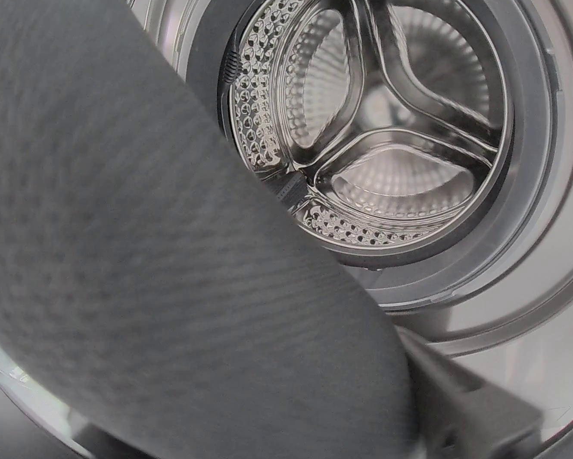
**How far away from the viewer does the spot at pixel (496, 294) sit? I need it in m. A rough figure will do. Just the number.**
0.12

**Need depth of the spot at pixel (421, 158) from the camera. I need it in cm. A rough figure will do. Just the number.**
35

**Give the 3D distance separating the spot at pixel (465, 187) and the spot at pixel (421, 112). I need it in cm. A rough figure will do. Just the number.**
16

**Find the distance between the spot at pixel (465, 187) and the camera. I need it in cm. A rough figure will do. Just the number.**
33

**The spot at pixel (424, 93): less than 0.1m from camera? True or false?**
False

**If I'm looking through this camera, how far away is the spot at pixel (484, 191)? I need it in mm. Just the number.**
145

